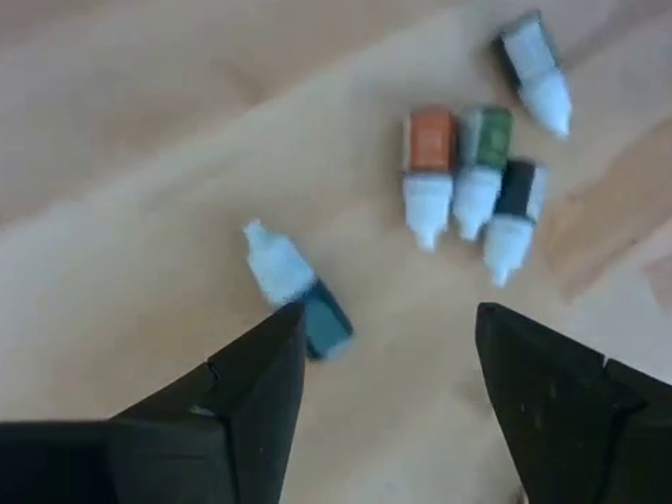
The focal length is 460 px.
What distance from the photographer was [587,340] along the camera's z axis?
7.85 inches

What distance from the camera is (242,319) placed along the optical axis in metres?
0.154

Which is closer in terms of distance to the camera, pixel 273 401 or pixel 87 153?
pixel 273 401

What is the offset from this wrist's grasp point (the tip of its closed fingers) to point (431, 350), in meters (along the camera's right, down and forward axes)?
(0.021, 0.020, 0.067)

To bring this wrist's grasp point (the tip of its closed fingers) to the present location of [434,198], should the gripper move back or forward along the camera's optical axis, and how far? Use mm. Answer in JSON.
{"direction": "forward", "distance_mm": 48}

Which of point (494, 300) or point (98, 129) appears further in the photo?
point (494, 300)

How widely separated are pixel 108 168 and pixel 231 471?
0.365ft

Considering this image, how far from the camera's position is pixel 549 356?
0.255 ft

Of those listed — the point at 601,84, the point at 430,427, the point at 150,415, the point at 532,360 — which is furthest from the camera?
the point at 601,84

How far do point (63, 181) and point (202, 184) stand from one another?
3.9 cm

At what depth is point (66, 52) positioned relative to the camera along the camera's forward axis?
0.449 feet

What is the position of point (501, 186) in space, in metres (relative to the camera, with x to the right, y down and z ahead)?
(0.062, -0.024, 0.168)

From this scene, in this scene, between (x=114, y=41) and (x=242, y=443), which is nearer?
(x=242, y=443)

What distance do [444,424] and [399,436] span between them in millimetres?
20

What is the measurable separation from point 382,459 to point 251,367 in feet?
0.385

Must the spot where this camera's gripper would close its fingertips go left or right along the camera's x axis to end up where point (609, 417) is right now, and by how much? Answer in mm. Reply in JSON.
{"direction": "right", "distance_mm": 23}

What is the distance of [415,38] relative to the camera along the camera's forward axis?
170 millimetres

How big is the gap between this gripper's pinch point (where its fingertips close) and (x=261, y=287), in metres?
0.063

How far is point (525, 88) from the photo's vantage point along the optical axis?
0.568 feet

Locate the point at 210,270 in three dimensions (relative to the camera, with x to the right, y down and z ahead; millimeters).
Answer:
(-41, 6, 151)

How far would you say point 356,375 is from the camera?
0.547ft

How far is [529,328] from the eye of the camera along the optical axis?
9.1 centimetres

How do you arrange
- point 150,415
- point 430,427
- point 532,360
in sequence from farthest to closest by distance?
point 430,427 → point 532,360 → point 150,415

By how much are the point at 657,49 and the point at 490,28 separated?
0.317 ft

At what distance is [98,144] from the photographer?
0.140 meters

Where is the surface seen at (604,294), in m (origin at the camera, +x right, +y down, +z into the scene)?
(0.123, 0.020, 0.202)

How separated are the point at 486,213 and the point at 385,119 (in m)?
0.051
